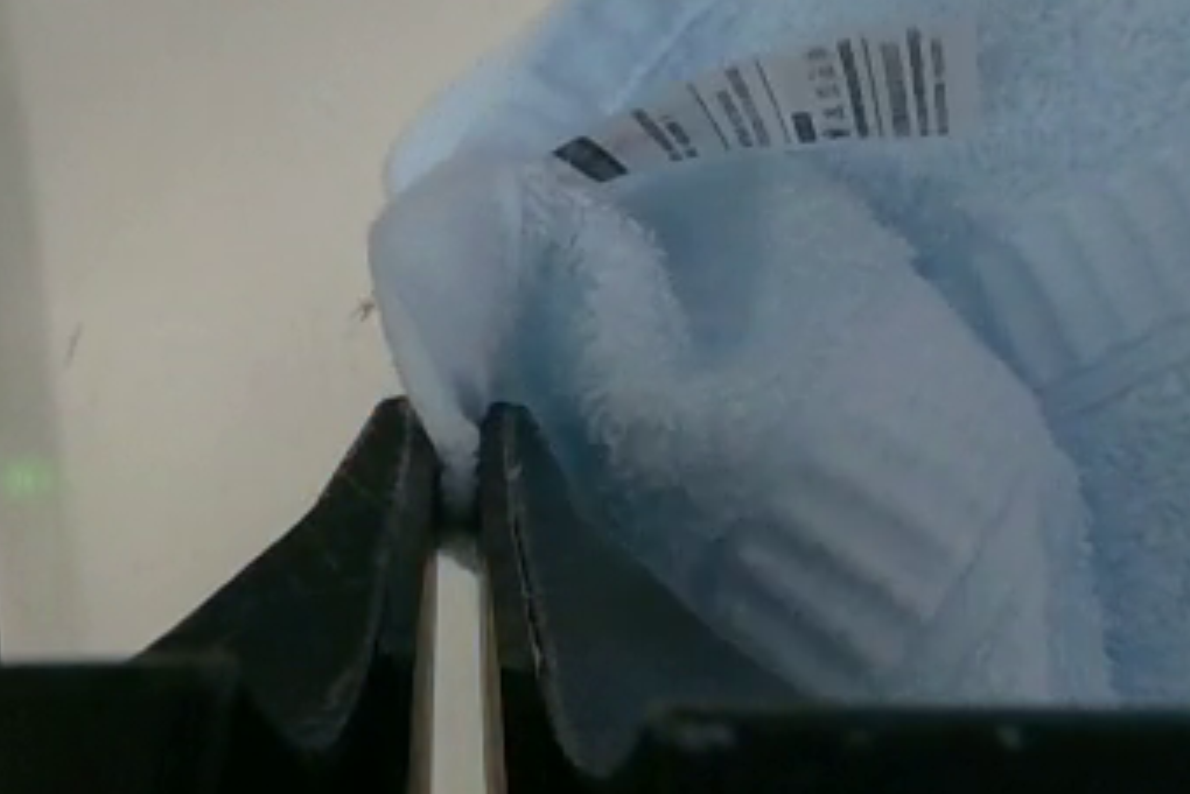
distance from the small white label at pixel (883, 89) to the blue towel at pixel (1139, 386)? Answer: 4.6 cm
